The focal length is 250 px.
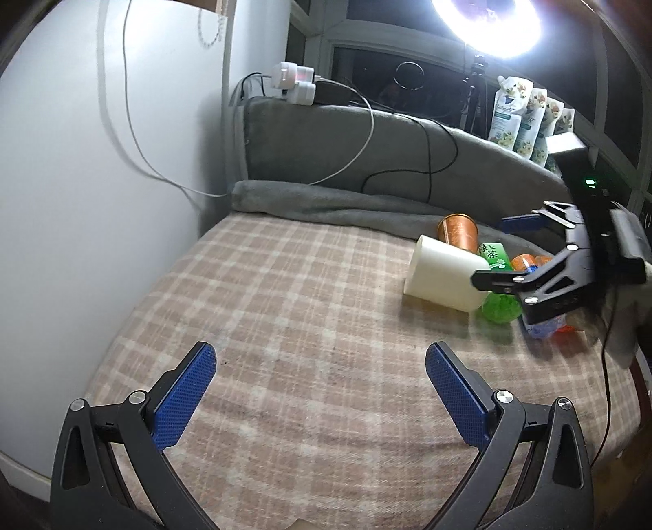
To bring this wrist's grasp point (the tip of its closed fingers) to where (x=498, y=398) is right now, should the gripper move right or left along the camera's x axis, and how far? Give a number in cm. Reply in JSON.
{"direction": "right", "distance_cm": 5.9}

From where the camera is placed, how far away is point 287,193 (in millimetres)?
406

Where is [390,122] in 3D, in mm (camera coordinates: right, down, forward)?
(113, -244, 351)

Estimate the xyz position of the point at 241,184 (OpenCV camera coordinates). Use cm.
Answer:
(-13.9, -15.3, 40.7)

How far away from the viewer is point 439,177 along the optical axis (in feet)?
1.255

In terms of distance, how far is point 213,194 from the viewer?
454 millimetres

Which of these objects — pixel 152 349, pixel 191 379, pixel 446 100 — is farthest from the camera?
pixel 446 100

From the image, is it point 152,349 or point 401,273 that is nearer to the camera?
point 152,349

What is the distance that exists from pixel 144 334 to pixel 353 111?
1.425ft

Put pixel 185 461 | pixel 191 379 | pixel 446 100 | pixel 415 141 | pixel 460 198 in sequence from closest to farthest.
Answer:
pixel 191 379 → pixel 185 461 → pixel 415 141 → pixel 460 198 → pixel 446 100

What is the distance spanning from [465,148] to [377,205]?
0.632 feet

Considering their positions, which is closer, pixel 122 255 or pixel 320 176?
pixel 122 255

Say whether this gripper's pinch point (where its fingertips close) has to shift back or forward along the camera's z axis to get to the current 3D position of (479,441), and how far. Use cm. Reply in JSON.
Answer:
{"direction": "back", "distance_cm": 7.7}

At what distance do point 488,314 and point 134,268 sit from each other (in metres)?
0.480

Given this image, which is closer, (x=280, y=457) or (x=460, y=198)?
(x=280, y=457)

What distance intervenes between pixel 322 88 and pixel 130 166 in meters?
0.321

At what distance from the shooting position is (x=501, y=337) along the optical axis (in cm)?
25.3

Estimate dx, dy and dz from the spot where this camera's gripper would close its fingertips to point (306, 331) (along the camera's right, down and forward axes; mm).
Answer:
(-15, 25, 114)

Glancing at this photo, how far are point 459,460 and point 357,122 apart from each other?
46.4cm

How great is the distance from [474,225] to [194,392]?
426mm

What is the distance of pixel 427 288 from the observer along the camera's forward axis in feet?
0.871

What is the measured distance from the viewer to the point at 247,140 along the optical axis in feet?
1.346

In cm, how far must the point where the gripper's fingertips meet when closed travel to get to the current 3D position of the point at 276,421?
9.7

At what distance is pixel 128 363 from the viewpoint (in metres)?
0.180

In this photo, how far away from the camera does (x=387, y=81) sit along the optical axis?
2.918ft

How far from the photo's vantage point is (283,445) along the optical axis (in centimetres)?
15.4

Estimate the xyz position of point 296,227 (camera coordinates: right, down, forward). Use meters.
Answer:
(-0.041, -0.071, 0.404)
